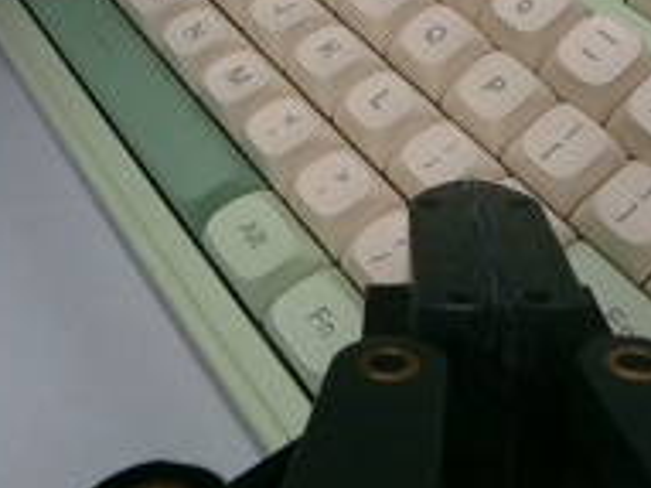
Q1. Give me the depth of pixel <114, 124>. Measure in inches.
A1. 6.8 inches

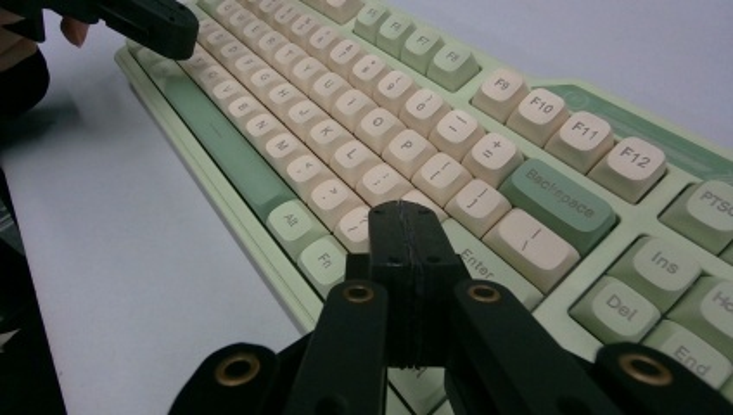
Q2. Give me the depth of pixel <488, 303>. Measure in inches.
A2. 2.5 inches

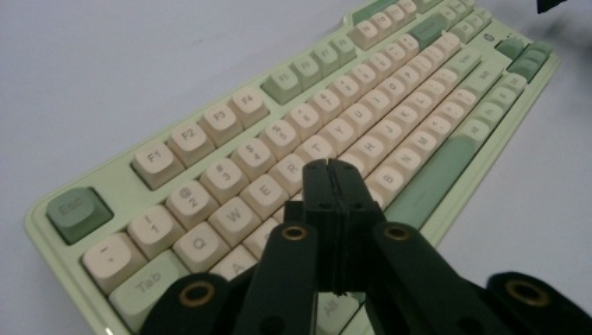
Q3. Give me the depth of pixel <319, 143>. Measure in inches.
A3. 6.3 inches

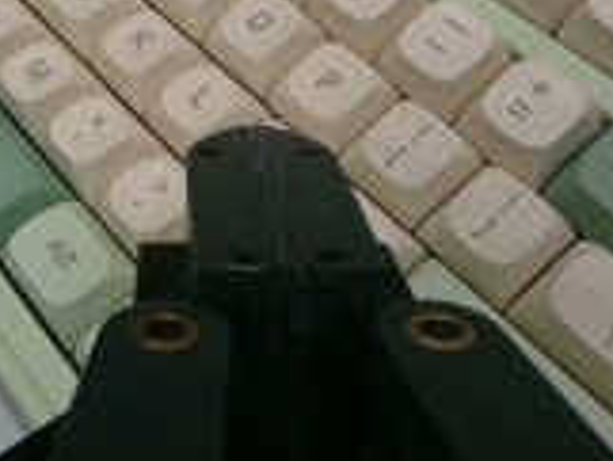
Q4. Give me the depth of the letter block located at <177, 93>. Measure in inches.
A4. 6.0 inches

